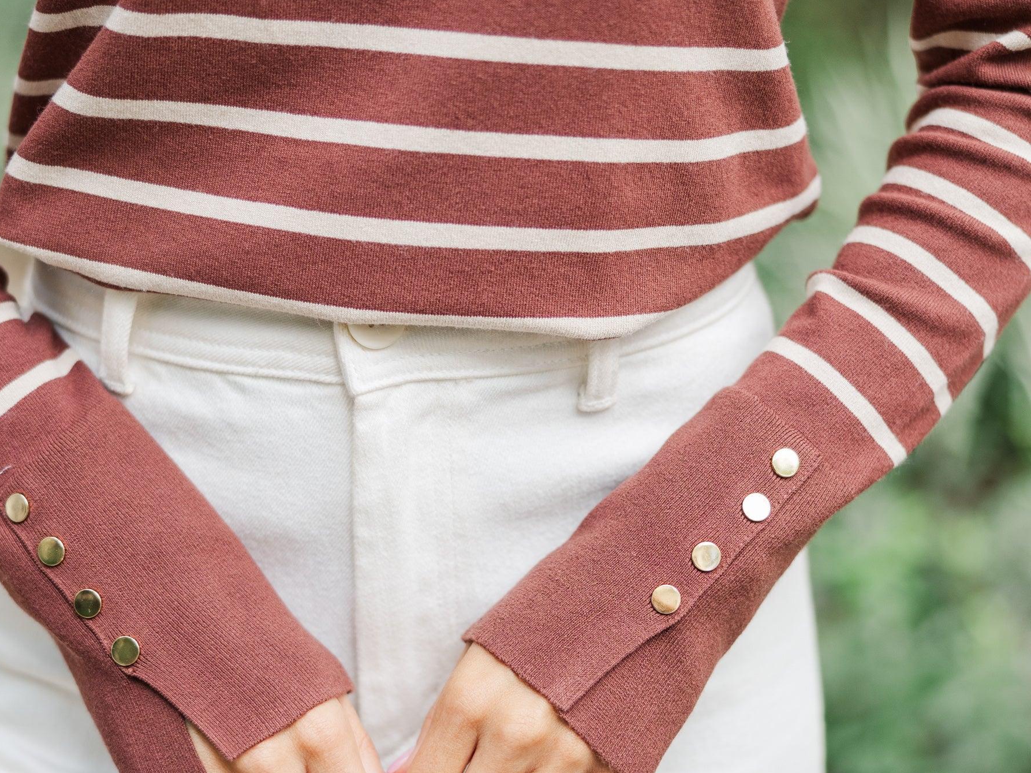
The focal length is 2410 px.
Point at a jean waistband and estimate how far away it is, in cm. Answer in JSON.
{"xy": [341, 344], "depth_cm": 110.1}
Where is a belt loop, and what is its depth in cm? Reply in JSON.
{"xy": [118, 339], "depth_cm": 113.7}
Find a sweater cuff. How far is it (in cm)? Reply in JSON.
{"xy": [147, 604], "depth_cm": 108.6}
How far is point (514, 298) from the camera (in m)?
1.097
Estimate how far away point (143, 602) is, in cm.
108.6
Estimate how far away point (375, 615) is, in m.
1.130
